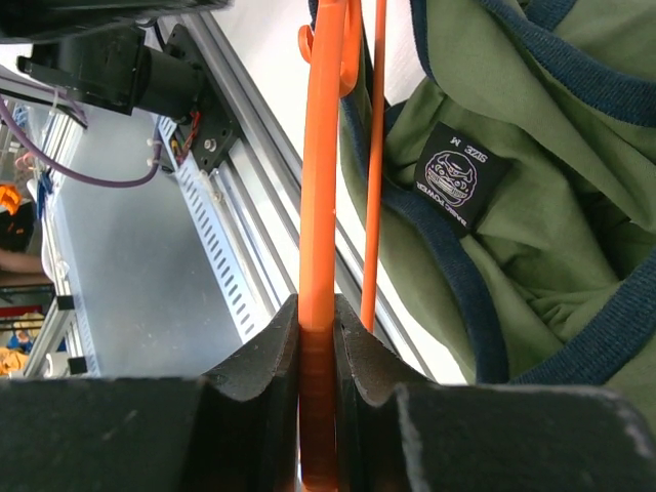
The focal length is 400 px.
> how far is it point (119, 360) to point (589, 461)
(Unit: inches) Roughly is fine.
25
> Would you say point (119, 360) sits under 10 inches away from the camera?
no
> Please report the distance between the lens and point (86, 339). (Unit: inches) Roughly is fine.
26
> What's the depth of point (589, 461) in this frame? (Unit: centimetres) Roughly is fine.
3
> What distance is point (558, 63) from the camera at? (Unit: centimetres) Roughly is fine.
15
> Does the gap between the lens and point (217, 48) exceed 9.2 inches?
yes
